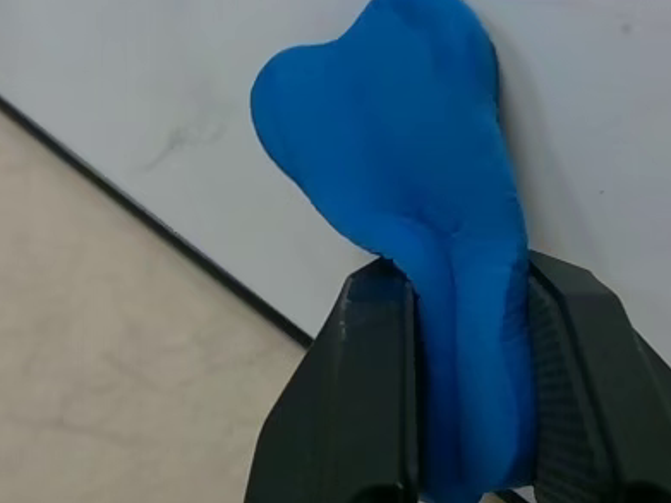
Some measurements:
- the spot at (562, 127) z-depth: 9.4 cm
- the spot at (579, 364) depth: 7.0 cm
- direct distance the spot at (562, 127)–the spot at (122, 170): 10.4 cm
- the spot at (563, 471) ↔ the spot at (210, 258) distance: 10.2 cm
